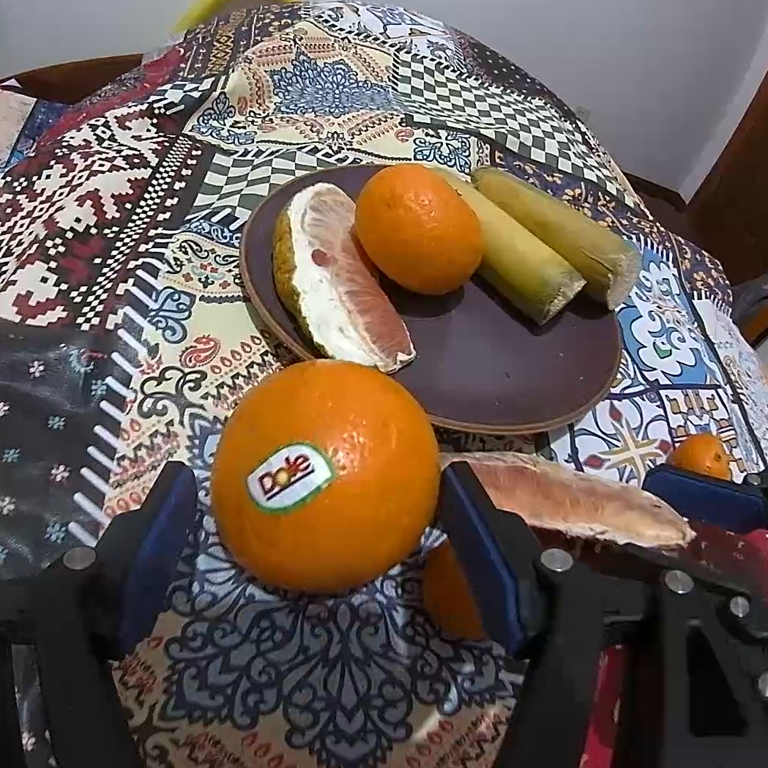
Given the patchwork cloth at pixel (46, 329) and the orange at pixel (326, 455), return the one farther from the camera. It would be the patchwork cloth.
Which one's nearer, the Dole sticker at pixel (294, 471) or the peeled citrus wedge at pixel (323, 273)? The Dole sticker is nearer the lens.
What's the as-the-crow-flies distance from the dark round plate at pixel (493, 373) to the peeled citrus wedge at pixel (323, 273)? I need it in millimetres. Close to 85 mm.
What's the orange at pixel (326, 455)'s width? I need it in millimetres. Somewhere near 57 mm.
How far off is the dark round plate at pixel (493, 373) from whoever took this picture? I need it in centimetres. Around 18.5 cm.
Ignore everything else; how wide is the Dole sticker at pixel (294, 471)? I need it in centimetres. Around 1.3 cm, I'd say.
